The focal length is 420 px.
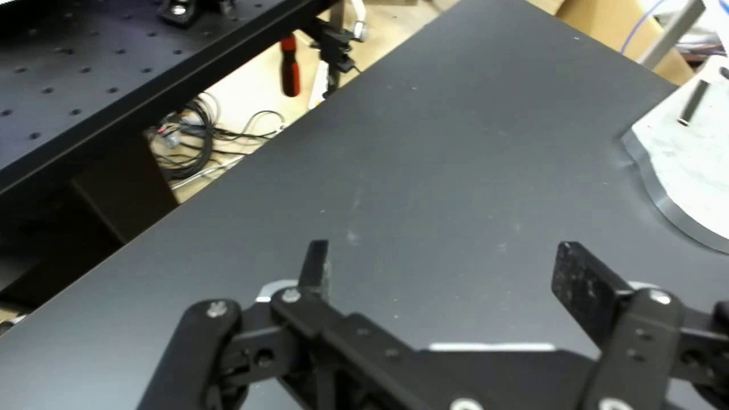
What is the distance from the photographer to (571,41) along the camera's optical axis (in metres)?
0.532

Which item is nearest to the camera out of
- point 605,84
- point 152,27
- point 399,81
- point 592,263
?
point 592,263

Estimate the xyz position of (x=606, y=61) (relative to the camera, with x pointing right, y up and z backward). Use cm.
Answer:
(29.9, 18.2, -52.0)

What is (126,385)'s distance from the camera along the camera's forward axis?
0.271m

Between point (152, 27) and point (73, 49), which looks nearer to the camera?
point (73, 49)

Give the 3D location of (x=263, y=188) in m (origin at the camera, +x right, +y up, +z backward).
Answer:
(-0.089, 0.016, -0.360)

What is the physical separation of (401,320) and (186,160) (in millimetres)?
1134

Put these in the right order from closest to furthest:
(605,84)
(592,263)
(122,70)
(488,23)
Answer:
(592,263)
(122,70)
(605,84)
(488,23)

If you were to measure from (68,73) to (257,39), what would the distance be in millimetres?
150

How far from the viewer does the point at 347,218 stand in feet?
1.166

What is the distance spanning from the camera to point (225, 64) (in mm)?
363

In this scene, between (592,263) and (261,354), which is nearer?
(261,354)

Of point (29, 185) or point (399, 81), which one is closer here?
point (29, 185)

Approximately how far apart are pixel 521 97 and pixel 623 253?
0.196 m

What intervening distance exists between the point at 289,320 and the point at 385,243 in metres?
0.245

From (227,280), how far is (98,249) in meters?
0.287

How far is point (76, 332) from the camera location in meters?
0.283

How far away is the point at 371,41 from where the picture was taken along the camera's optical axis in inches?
70.30

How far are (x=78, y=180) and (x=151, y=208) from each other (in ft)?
0.383

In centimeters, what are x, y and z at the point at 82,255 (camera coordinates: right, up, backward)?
(-33.9, -5.8, -50.0)

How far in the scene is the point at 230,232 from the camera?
13.17 inches

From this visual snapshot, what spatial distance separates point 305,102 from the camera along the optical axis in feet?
4.763

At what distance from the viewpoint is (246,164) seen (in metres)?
0.369
